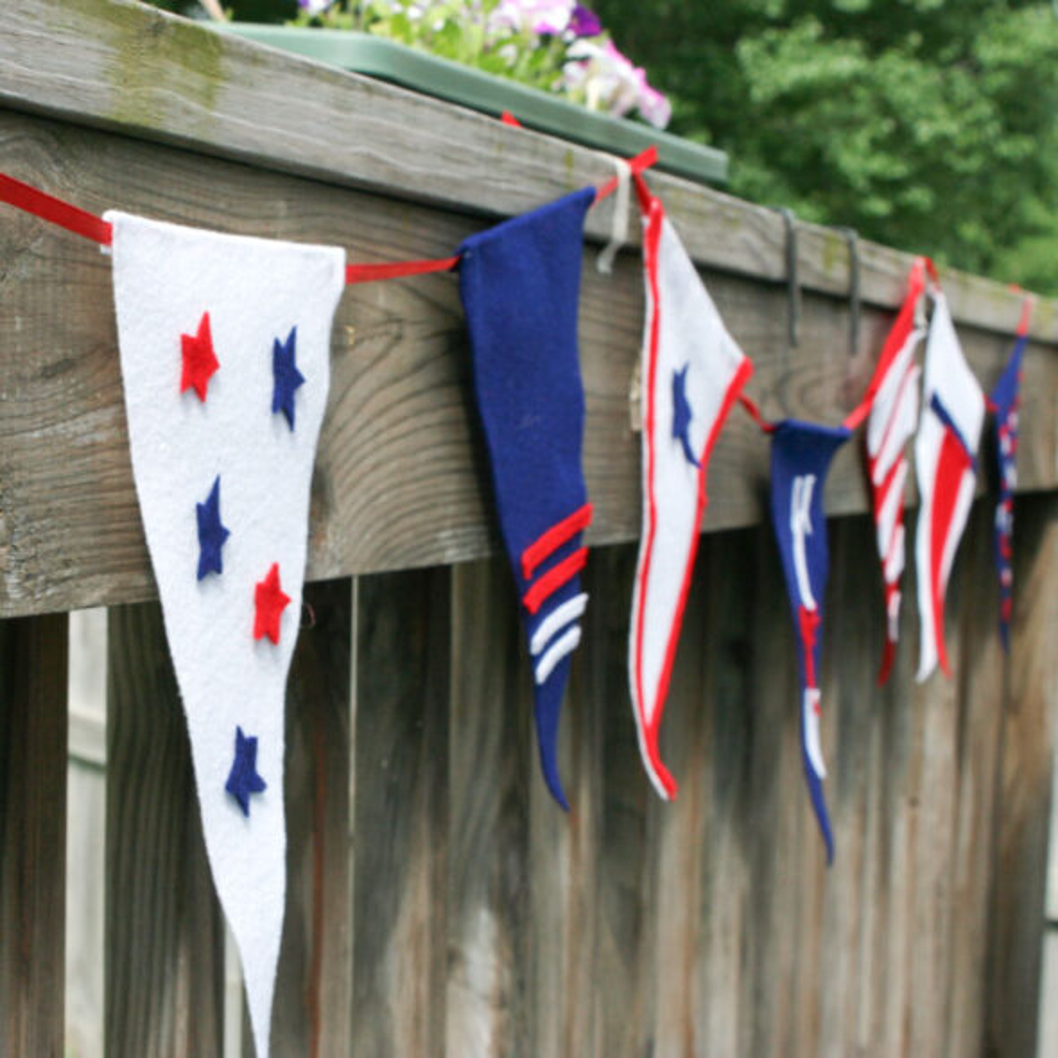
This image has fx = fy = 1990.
**Could you check which is nearer to the camera, the blue felt pennant located at (535, 425) or the blue felt star located at (210, 533)?**
The blue felt star

**If you measured the blue felt star located at (210, 533) with a tape, what would you get along its longest side?**
4.1 centimeters

**I'm curious how long the blue felt pennant located at (535, 425) is.**
29.3 centimeters

